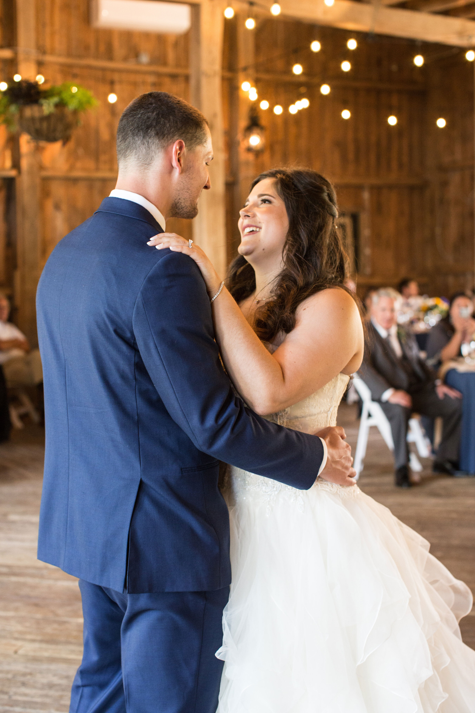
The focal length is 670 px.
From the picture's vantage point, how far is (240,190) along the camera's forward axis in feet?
31.1

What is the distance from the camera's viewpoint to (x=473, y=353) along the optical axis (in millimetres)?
5233

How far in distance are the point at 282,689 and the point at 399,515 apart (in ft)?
9.09

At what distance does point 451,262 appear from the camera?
11.1 m

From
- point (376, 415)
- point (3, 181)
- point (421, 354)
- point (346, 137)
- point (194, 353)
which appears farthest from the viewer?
point (346, 137)

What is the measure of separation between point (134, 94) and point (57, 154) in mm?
1453

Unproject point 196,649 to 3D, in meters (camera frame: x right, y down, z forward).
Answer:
(-0.09, 0.63, 1.43)

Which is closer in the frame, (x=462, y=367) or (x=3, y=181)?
(x=462, y=367)

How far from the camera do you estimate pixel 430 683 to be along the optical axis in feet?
5.59

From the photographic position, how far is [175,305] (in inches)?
50.6

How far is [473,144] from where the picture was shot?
10.7 meters

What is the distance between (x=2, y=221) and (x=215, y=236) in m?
4.28

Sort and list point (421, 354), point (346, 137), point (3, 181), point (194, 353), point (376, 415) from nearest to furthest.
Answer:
1. point (194, 353)
2. point (376, 415)
3. point (421, 354)
4. point (3, 181)
5. point (346, 137)

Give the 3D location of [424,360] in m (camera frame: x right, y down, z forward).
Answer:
(1.65, 0.04, 5.91)

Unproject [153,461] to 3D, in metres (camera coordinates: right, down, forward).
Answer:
(-0.17, 0.21, 1.35)

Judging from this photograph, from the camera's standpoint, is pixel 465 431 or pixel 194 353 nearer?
pixel 194 353

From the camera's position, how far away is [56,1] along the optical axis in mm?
8835

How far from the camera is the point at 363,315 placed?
2.08 m

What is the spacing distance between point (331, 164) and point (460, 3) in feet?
12.4

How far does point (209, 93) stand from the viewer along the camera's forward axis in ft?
18.7

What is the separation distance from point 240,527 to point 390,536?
0.42 m

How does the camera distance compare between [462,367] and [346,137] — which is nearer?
[462,367]

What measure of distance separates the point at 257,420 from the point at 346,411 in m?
6.57
